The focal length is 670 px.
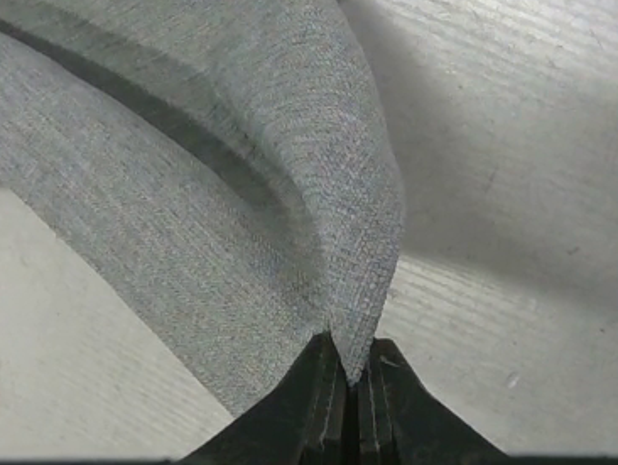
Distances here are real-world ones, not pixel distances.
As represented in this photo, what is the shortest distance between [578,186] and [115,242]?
153 mm

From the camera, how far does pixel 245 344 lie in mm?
222

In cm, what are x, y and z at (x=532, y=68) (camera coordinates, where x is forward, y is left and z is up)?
(20.5, -7.0, 5.1)

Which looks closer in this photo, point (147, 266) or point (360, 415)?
point (360, 415)

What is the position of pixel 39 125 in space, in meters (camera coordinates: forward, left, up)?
(0.230, 0.090, 0.036)

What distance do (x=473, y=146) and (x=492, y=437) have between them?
105mm

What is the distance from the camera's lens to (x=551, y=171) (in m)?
0.209

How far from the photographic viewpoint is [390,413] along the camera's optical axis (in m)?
0.094

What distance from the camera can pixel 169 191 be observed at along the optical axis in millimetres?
221

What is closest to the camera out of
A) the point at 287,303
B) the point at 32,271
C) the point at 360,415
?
the point at 360,415

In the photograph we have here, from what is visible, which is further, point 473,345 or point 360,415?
point 473,345

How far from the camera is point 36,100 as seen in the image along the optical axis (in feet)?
0.765

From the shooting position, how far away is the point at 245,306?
0.217 meters

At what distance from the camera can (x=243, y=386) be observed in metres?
0.229

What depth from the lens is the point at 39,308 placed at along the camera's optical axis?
1.013 ft

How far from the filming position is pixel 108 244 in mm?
230

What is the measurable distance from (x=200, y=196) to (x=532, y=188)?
0.109m

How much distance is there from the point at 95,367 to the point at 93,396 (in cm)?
1.5

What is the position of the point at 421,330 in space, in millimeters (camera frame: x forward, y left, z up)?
(237, -41, -35)

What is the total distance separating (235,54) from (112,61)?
54 mm

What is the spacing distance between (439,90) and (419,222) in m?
0.045

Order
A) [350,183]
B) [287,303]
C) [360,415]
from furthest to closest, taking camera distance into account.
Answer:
[287,303] > [350,183] > [360,415]

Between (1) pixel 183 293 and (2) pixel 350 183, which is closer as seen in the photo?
(2) pixel 350 183
